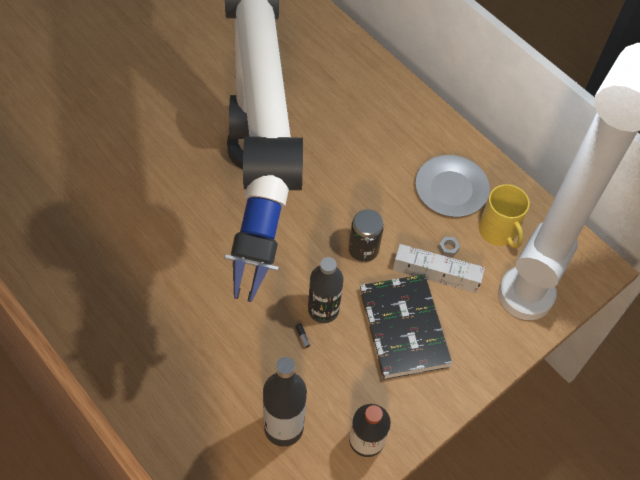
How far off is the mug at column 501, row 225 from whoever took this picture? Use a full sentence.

The mug at column 501, row 225 appears at a camera distance of 1.87 m.

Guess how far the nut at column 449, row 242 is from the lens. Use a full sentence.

In this image, the depth of the nut at column 449, row 242 is roughly 1.93 m.

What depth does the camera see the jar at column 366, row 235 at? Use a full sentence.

In this image, the depth of the jar at column 366, row 235 is roughly 1.81 m.

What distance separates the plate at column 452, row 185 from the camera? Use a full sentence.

The plate at column 452, row 185 sits 2.01 m from the camera.

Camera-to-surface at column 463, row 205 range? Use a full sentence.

Relative to the camera, the surface at column 463, row 205 sits at a depth of 1.98 m.

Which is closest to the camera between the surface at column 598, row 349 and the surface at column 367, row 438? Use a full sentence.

In the depth comparison of the surface at column 598, row 349 and the surface at column 367, row 438, the closer one is the surface at column 367, row 438.

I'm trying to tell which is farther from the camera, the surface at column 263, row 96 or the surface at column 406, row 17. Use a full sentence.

Of the surface at column 263, row 96 and the surface at column 406, row 17, the camera is farther from the surface at column 406, row 17.

